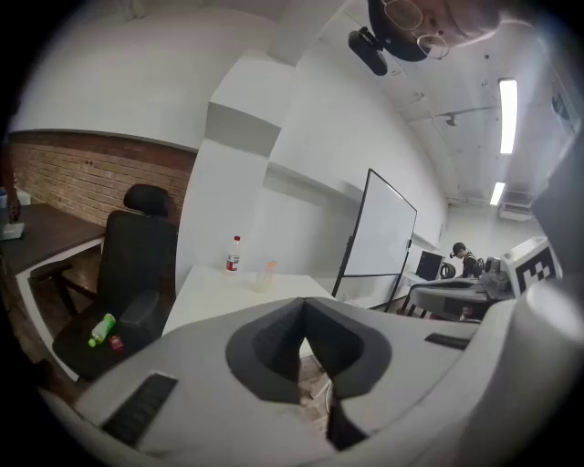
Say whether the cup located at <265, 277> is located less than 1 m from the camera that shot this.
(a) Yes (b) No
(a) Yes
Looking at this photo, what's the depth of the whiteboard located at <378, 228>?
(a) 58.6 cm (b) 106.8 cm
(b) 106.8 cm
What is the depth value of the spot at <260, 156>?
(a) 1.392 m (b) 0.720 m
(b) 0.720 m
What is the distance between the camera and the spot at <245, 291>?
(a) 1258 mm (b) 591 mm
(b) 591 mm
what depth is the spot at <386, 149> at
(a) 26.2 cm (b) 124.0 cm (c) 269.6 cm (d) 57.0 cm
(b) 124.0 cm
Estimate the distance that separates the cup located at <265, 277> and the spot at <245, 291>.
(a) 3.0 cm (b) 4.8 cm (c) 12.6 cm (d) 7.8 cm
(c) 12.6 cm
